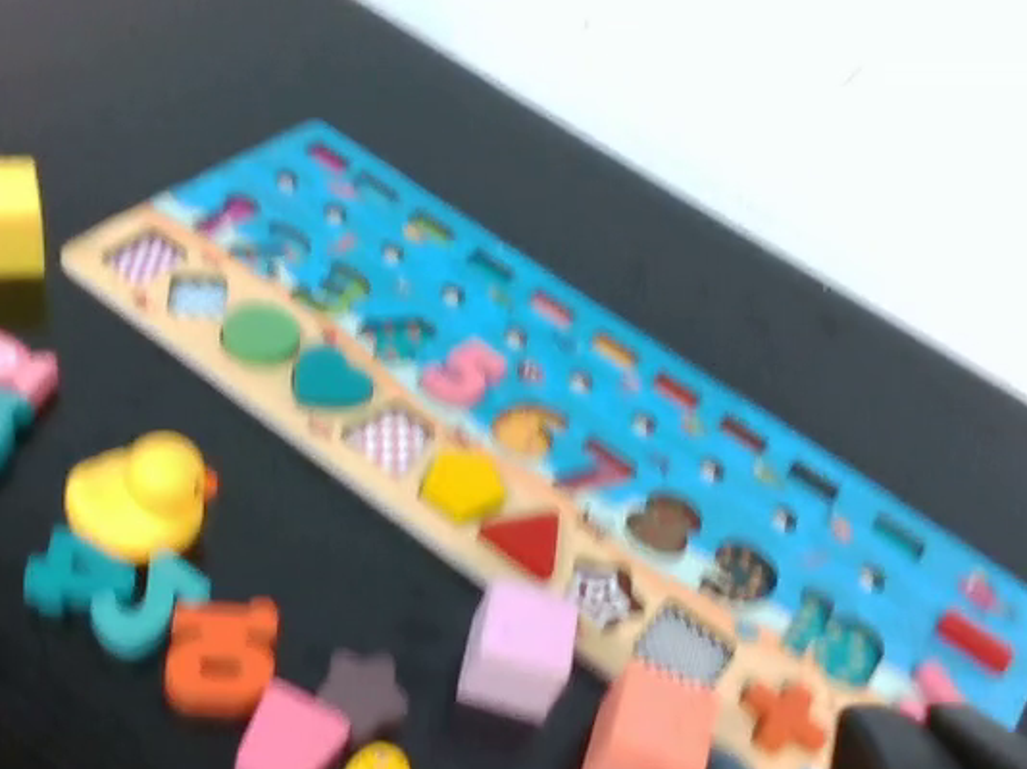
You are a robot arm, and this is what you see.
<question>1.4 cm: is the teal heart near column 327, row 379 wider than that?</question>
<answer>Yes</answer>
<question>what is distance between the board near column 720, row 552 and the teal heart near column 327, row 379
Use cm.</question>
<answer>Around 17.6 cm</answer>
